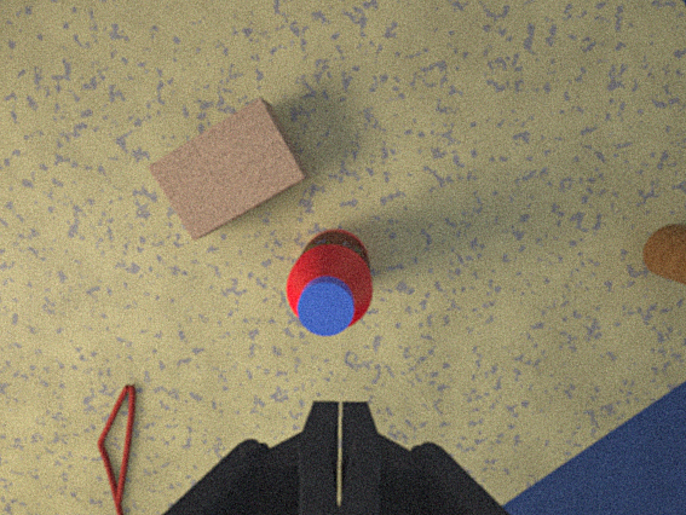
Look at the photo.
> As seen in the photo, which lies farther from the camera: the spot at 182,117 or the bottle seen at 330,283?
spot at 182,117
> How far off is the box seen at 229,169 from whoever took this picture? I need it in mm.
282
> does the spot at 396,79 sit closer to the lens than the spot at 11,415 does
Yep.
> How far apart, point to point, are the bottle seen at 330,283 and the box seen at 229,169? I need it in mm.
123
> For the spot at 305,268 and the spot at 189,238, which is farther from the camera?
spot at 189,238
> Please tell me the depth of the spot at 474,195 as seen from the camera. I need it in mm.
317
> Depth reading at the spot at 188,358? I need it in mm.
352
